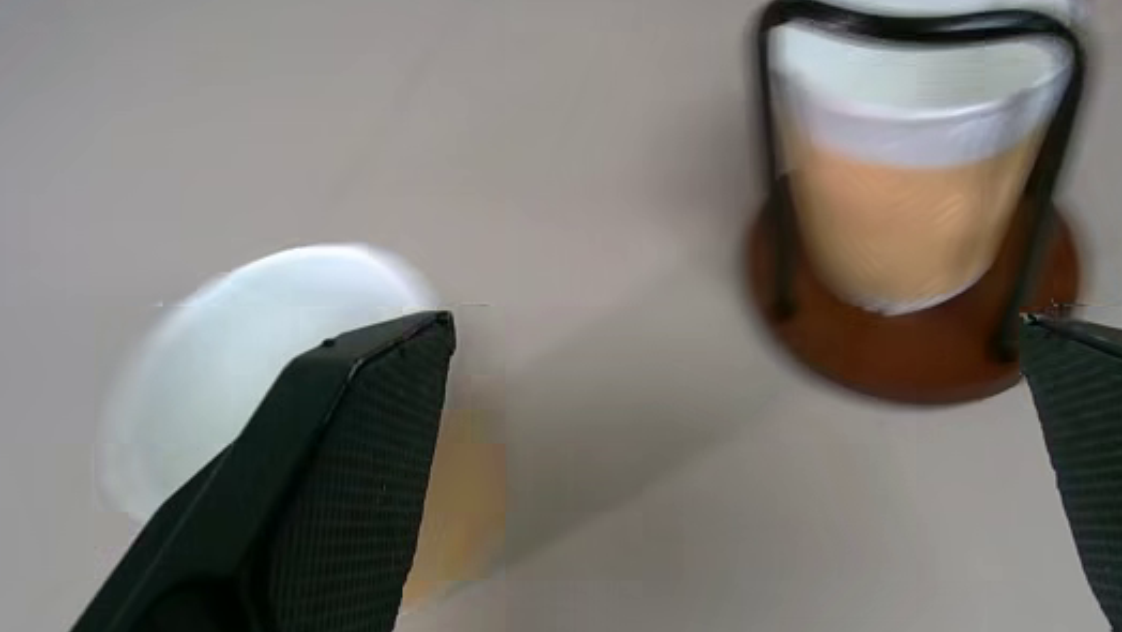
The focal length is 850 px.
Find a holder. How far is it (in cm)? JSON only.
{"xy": [949, 352], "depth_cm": 24.4}
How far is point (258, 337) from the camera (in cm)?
20.5
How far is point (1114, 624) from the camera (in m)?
0.083
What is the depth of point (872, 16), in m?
0.176
